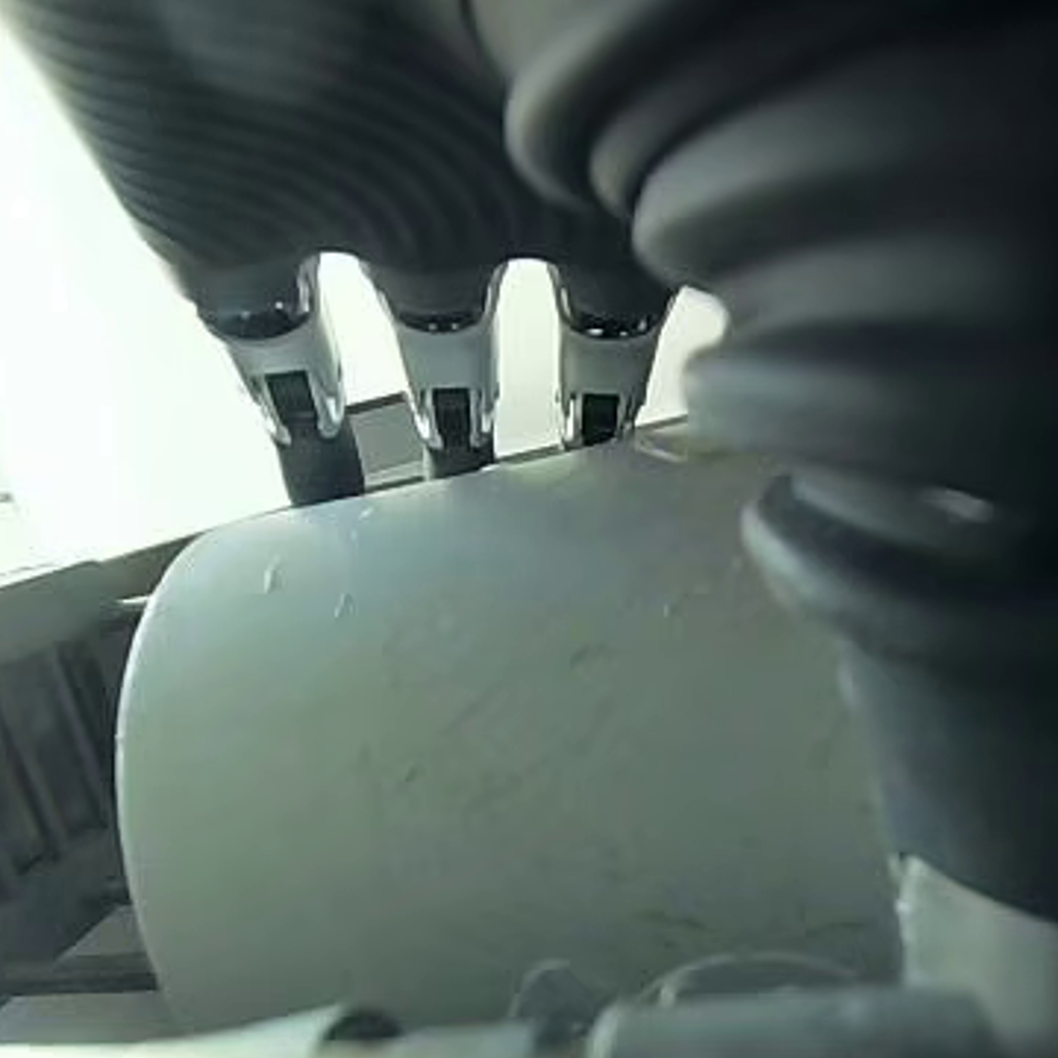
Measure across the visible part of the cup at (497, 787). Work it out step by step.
True size ≈ 5.3 cm
Edge pixels: (464, 479), (519, 985)
Apparent size = √((519 - 464)² + (985 - 479)²) = 509 px
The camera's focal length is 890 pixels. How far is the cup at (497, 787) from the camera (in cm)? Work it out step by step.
Distance = focal length × true size / apparent size = 890 × 5.3 / 509 = 9.3 cm
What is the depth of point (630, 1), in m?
0.048
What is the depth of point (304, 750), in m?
0.086
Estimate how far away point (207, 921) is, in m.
0.086
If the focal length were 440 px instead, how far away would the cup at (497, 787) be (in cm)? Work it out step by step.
Distance = focal length × true size / apparent size = 440 × 5.3 / 509 = 4.6 cm
